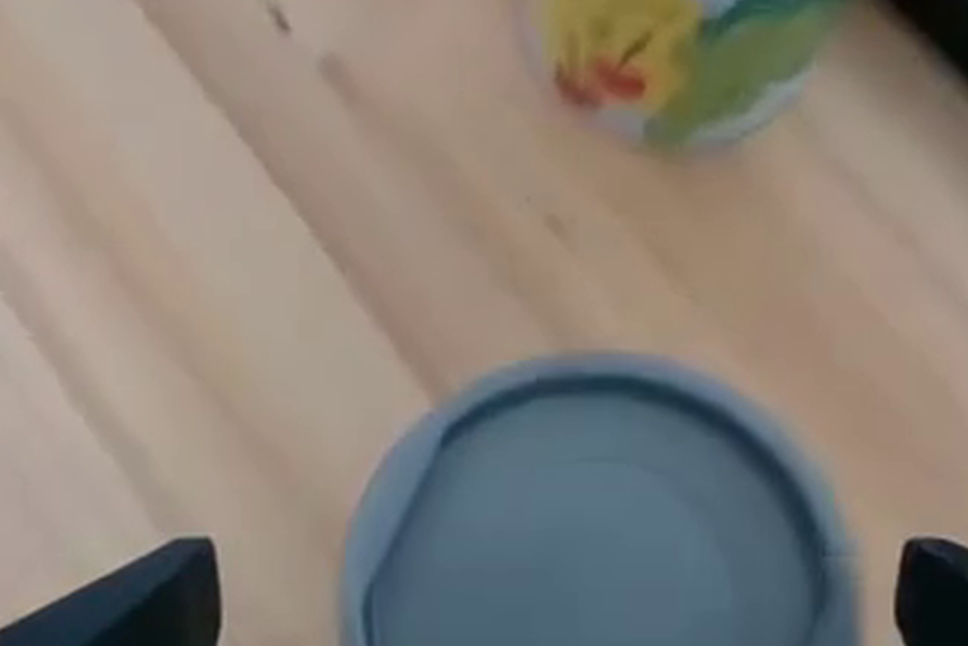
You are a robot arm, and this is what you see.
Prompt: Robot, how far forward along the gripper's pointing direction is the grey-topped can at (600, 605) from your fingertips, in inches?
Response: 0.7

